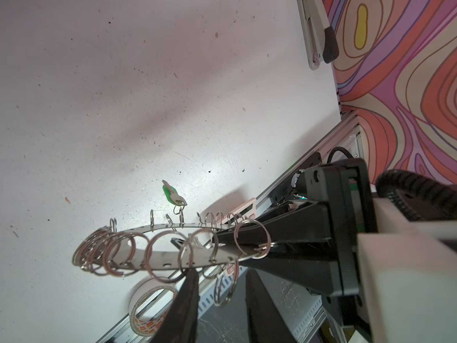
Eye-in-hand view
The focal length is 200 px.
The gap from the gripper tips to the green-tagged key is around 27.4 centimetres.
